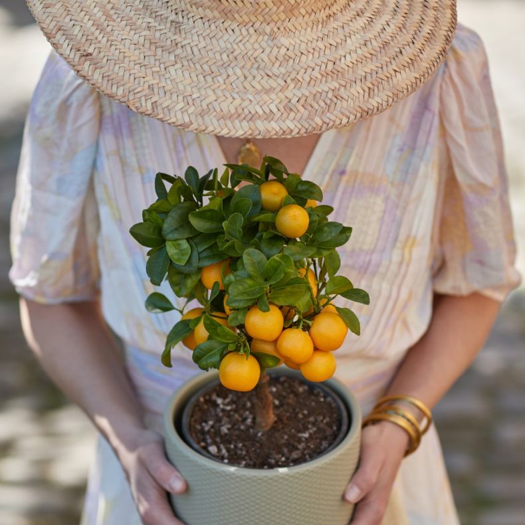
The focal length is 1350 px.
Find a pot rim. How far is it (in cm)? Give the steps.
Pixel: (258, 472)
Opposite edges: (164, 425), (359, 429)
Size in pixels = sqrt((359 - 164)**2 + (429 - 425)**2) = 195 px
Physical size ~ 18.6 cm
Depth = focal length * physical size / size in pixels = 1350 * 18.6 / 195 = 128.8 cm
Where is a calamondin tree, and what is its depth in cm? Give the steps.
Pixel: (250, 274)
Opposite edges: (190, 166), (310, 379)
Size in pixels = sqrt((310 - 190)**2 + (379 - 166)**2) = 244 px
Physical size ~ 21.1 cm
Depth = focal length * physical size / size in pixels = 1350 * 21.1 / 244 = 116.7 cm
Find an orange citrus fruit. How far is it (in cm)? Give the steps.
Pixel: (239, 372)
Opposite edges: (218, 365), (258, 377)
Size in pixels = sqrt((258 - 218)**2 + (377 - 365)**2) = 42 px
Physical size ~ 3.6 cm
Depth = focal length * physical size / size in pixels = 1350 * 3.6 / 42 = 115.7 cm
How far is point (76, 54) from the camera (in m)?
1.203
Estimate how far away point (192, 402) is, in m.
1.319
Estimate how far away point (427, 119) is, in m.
1.400
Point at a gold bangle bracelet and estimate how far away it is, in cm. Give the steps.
Pixel: (399, 423)
Opposite edges: (372, 413), (419, 441)
Size in pixels = sqrt((419 - 372)**2 + (441 - 413)**2) = 55 px
Physical size ~ 5.7 cm
Depth = focal length * physical size / size in pixels = 1350 * 5.7 / 55 = 139.9 cm
